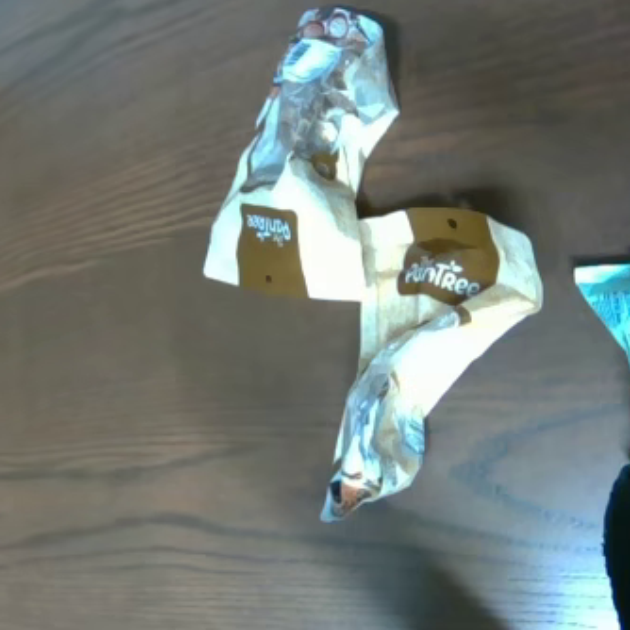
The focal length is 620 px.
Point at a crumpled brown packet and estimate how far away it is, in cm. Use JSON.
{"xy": [281, 244], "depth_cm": 43.8}
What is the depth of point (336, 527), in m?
0.439
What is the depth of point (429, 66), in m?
0.443
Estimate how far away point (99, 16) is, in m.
0.616
